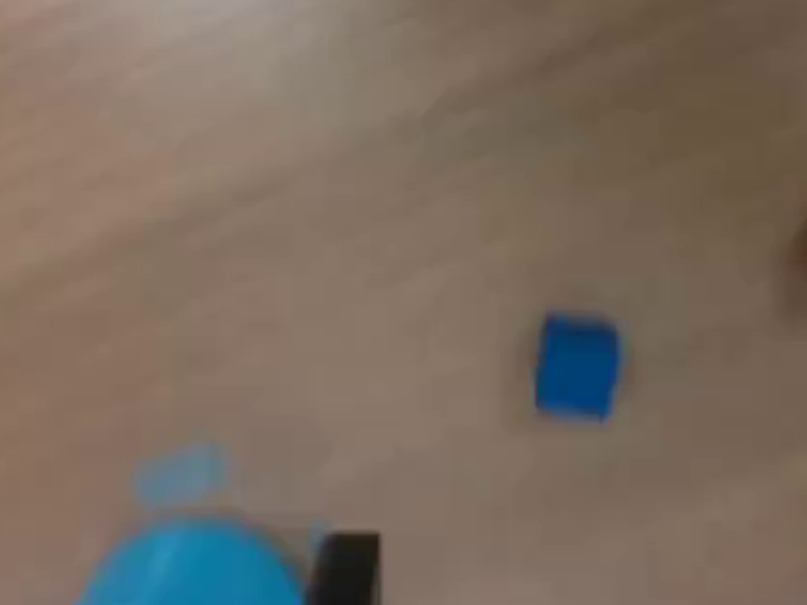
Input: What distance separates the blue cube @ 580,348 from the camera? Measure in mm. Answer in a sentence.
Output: From where the picture was taken, the blue cube @ 580,348 is about 388 millimeters away.
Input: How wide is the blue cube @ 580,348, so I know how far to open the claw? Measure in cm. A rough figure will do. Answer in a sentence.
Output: The real width of the blue cube @ 580,348 is roughly 3 centimeters.
